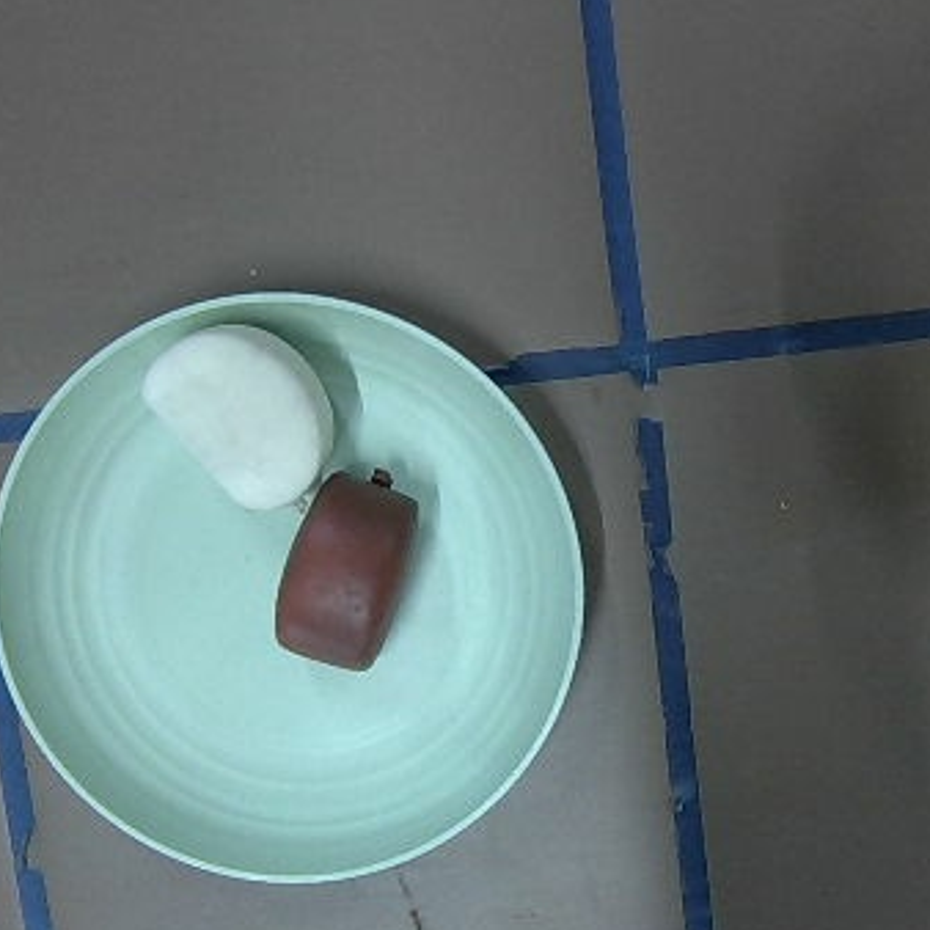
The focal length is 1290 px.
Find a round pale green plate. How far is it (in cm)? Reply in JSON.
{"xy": [257, 763], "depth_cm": 45.5}
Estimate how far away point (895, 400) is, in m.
0.45
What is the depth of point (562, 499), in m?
0.42
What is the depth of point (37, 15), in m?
0.43
